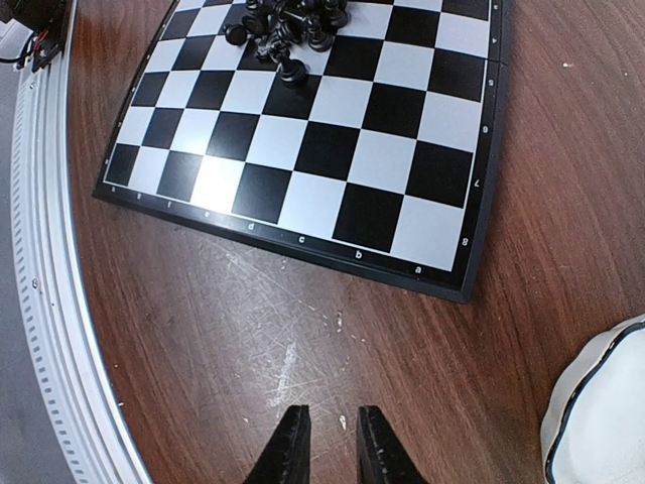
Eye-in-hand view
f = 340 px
[request] Alignment to the pawn at <292, 70>, two components please: lateral and vertical. I need it in inches. Use signs: + is right and up.
[reply] (-0.9, +4.1)
[request] how far to the board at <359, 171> from the fingertips
I need it in inches.
[reply] 5.0
[request] Find the depth of the pawn at <292, 70>. I need it in inches.
[reply] 7.3
